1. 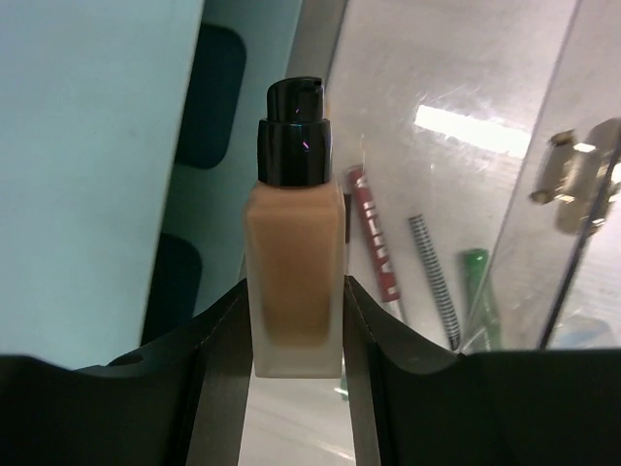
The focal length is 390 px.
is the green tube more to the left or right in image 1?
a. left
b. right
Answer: b. right
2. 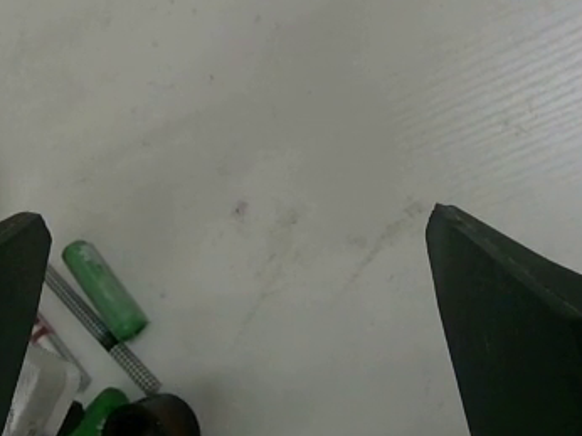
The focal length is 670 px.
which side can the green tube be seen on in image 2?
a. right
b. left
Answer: b. left
